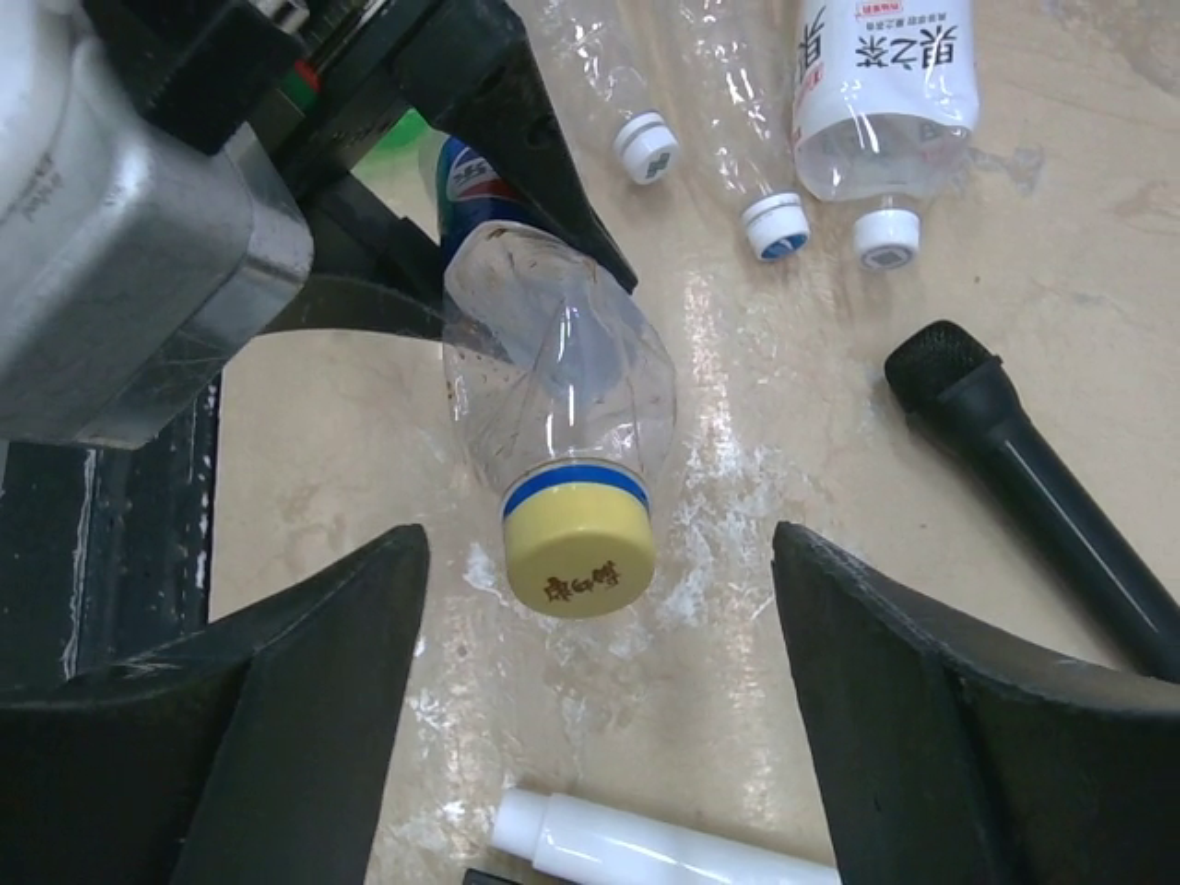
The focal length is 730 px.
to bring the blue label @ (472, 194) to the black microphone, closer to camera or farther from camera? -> farther
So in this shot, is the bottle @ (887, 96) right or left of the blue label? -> right
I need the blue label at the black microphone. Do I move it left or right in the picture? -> right
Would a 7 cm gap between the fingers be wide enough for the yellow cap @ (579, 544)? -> yep
